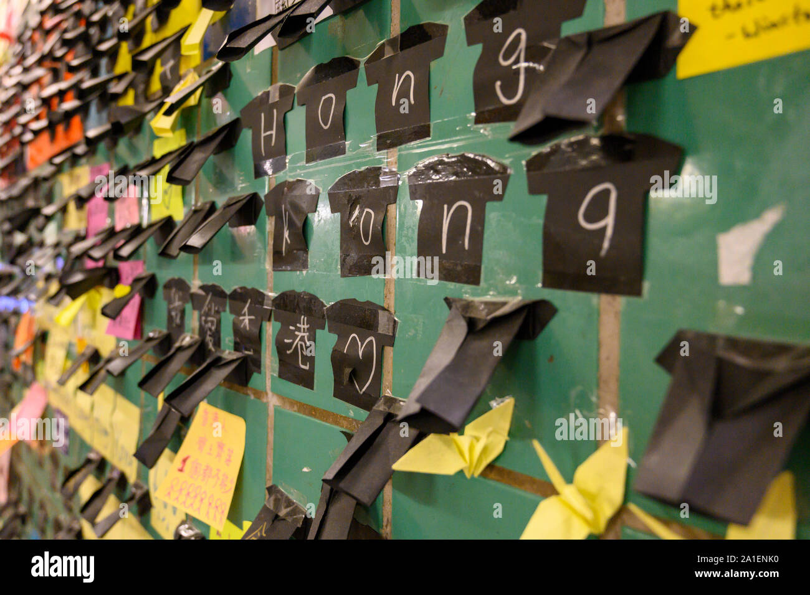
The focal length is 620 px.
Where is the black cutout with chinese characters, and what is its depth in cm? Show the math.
Location: (297, 335)
Opposite edges: (298, 291), (298, 384)
Size in pixels = 384 − 291 = 93 px
Physical size ≈ 5.5 cm
Depth = focal length × physical size / size in pixels = 620 × 5.5 / 93 = 36.7 cm
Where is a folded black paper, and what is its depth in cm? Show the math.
Location: (597, 74)
Opposite edges: (509, 135), (680, 18)
Size in pixels = √((680 − 509)² + (135 − 18)²) = 207 px
Physical size ≈ 7.4 cm
Depth = focal length × physical size / size in pixels = 620 × 7.4 / 207 = 22.2 cm
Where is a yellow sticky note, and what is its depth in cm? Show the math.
Location: (207, 466)
Opposite edges: (193, 515), (220, 409)
Size in pixels = √((220 − 193)² + (515 − 409)²) = 109 px
Physical size ≈ 7.8 cm
Depth = focal length × physical size / size in pixels = 620 × 7.8 / 109 = 44.4 cm
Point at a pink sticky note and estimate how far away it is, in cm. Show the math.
Location: (131, 309)
Opposite edges: (124, 338), (132, 261)
Size in pixels = √((132 − 124)² + (338 − 261)²) = 77 px
Physical size ≈ 7.3 cm
Depth = focal length × physical size / size in pixels = 620 × 7.3 / 77 = 58.8 cm
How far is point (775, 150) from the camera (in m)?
0.203
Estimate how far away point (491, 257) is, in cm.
26.8
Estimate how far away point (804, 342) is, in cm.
19.7
